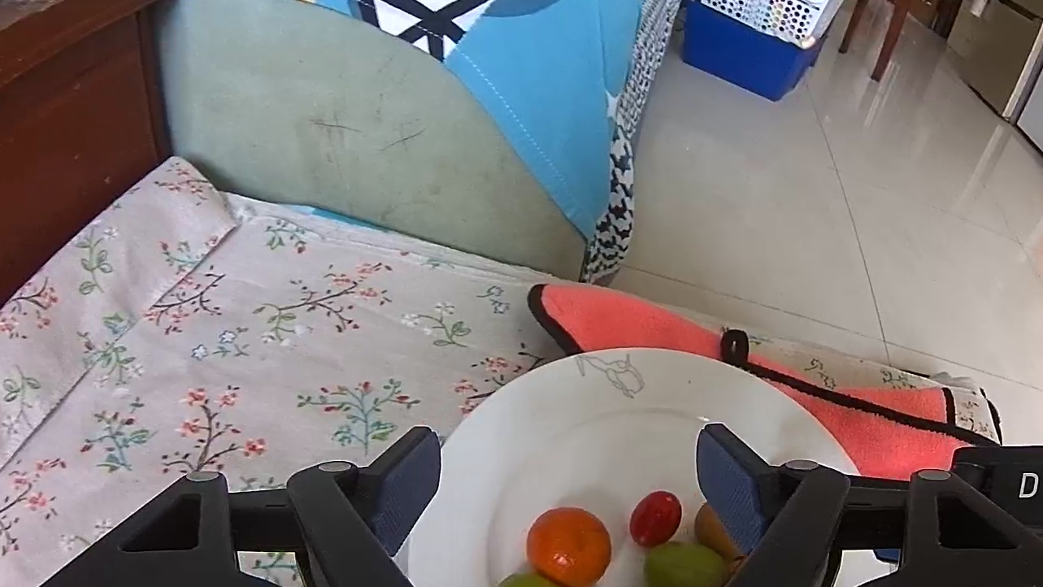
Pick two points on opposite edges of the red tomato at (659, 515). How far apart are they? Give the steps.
Real size ≈ 2.5 cm
Opposite edges: (634, 541), (677, 498)
Size in pixels = √((677 - 634)² + (541 - 498)²) = 61 px
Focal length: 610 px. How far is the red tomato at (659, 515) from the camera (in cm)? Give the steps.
Depth = focal length × real size / size in pixels = 610 × 2.5 / 61 = 25.0 cm
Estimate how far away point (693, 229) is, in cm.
104.7
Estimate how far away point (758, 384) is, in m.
0.293
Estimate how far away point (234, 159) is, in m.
0.376
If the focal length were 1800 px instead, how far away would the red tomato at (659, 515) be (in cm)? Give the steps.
Depth = focal length × real size / size in pixels = 1800 × 2.5 / 61 = 73.8 cm
